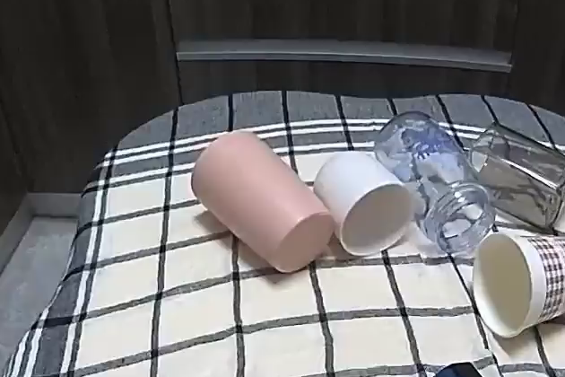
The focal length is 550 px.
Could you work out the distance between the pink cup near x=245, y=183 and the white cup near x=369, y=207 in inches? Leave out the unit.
3.8
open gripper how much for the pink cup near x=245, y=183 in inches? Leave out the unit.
2.6
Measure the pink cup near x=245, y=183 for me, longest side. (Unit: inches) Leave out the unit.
4.8
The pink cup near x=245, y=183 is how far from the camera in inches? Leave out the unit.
16.4
